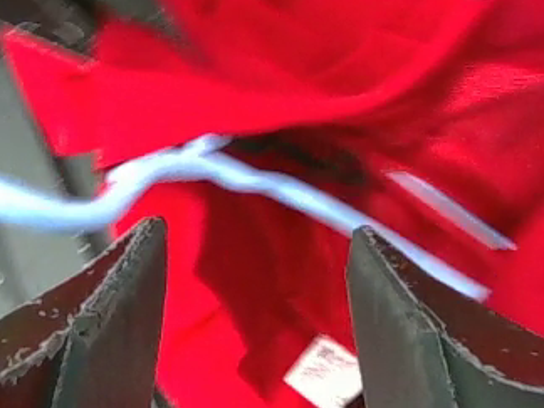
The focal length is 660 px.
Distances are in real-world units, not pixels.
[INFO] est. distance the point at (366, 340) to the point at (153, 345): 0.042 m.
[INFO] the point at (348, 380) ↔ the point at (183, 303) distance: 0.102 m.
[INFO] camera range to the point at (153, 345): 0.132 m.
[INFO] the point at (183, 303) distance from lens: 0.386 m.
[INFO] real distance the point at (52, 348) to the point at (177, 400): 0.325 m.
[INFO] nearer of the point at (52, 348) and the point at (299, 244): The point at (52, 348).
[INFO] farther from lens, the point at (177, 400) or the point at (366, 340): The point at (177, 400).
